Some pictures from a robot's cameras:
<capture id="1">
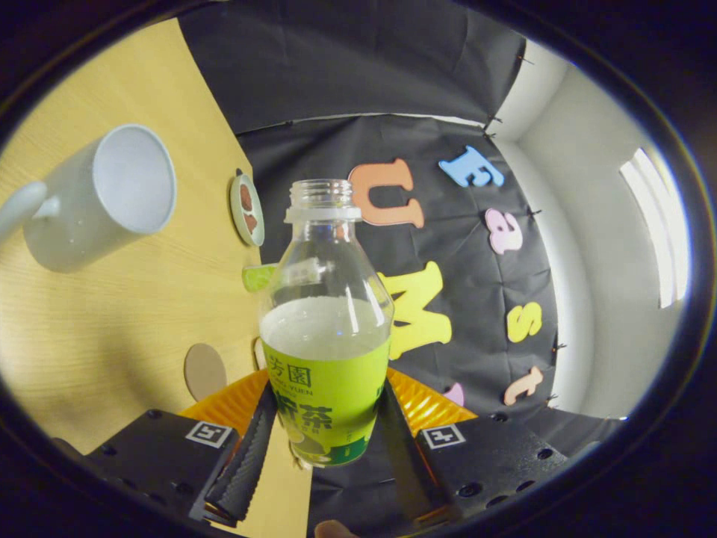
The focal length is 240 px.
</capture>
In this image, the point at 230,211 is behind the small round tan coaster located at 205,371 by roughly 30.7 centimeters.
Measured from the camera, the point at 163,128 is 19.4 centimeters away.
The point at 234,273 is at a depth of 54.0 centimeters.
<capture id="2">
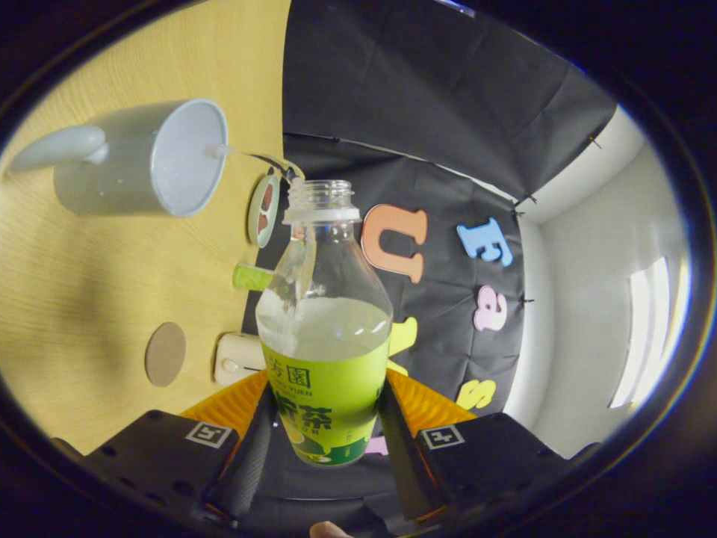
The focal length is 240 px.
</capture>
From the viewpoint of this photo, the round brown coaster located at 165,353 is 25.5 centimeters away.
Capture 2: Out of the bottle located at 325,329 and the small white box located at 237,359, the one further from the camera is the small white box.
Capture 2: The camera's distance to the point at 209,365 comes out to 49.2 centimeters.
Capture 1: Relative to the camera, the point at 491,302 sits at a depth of 92.7 centimeters.
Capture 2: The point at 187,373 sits 34.7 centimeters from the camera.
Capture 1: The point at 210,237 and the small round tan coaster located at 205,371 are 29.9 centimeters apart.
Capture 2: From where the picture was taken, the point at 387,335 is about 10.2 centimeters away.
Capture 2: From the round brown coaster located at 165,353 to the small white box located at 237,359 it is 19.6 centimeters.
